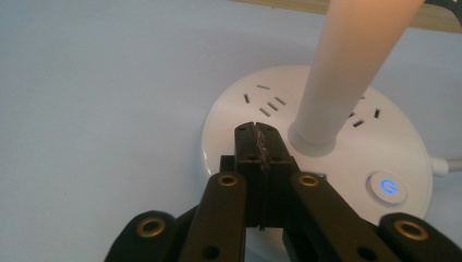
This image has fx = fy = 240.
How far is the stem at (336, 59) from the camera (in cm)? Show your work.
Real span: about 2.2 cm
Edges: (317, 47), (371, 82)
Span in pixels = sqrt((371 - 317)^2 + (82 - 47)^2) = 64 px
Depth = focal length * real span / span in pixels = 240 * 2.2 / 64 = 8.2 cm
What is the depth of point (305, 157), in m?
0.119
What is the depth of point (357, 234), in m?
0.051
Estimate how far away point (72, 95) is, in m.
0.185
